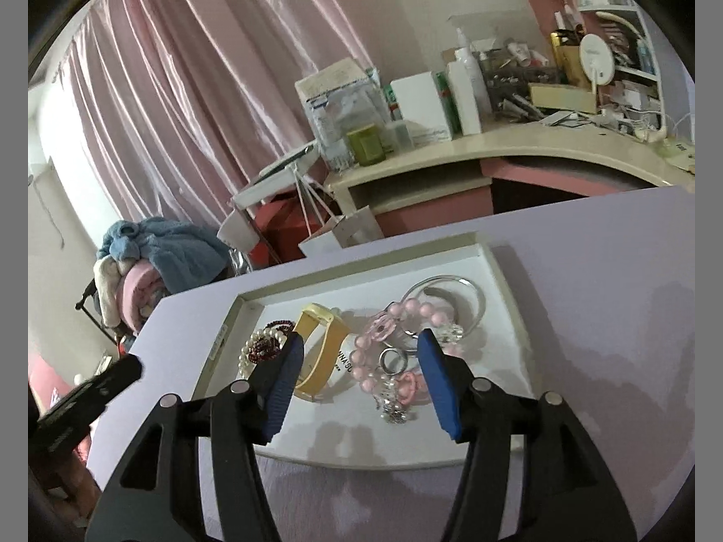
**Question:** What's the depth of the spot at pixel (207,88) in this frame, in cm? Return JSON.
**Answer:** {"estimate_cm": 68.1}

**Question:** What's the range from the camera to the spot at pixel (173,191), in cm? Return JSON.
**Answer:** {"estimate_cm": 101.2}

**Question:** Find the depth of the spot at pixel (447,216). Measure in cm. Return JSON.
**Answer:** {"estimate_cm": 63.5}

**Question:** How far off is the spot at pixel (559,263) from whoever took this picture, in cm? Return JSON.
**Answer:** {"estimate_cm": 18.7}

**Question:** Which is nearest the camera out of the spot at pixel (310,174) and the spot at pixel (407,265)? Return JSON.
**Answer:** {"estimate": "spot at pixel (407,265)"}

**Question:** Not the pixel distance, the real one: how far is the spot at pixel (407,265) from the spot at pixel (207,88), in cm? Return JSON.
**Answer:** {"estimate_cm": 105.3}

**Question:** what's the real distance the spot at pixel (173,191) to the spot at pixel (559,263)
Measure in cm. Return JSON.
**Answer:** {"estimate_cm": 146.3}

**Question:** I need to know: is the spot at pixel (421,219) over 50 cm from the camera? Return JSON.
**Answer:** {"estimate": true}

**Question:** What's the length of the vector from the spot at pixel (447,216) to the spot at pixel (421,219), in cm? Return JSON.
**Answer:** {"estimate_cm": 6.8}

